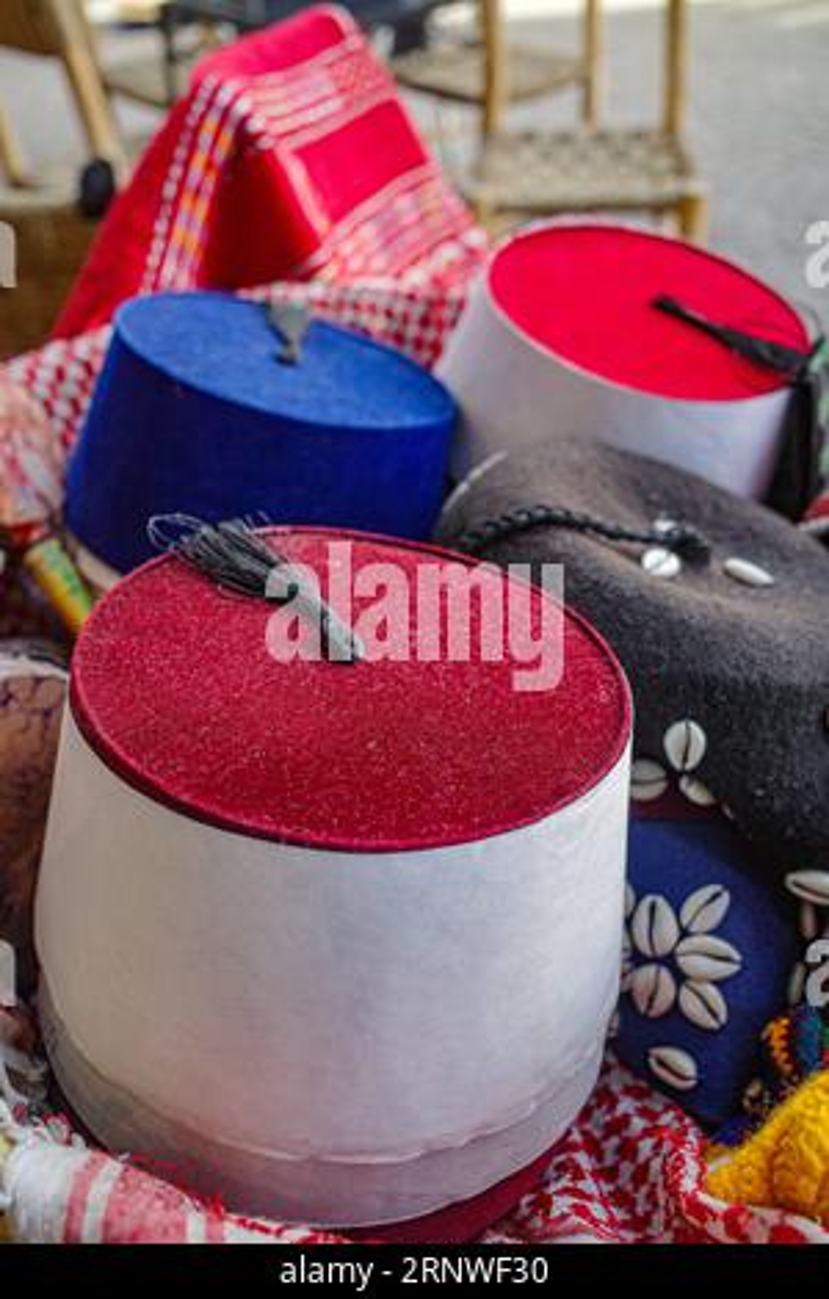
**Question:** what depth is the blue fez hat near (252, 427) at
Answer in cm.
**Answer:** 94.5 centimetres

**Question:** depth from camera for the red velvet hat top near (338, 719)
Answer in cm.
**Answer:** 75.2 centimetres

**Question:** I'm wondering how far the surface at (473, 927) is from the red velvet hat top near (338, 719). Answer in cm.
**Answer:** 8.1 centimetres

**Question:** Does the surface at (313, 460) lie farther from the camera than the surface at (272, 927)? Answer yes or no.
**Answer:** yes

**Question:** Give me the depth of the surface at (473, 927). Answer in cm.
**Answer:** 72.1 centimetres

**Question:** If I'm looking through this camera, how far away is the surface at (324, 634) (cm)?
**Answer:** 78.3 centimetres

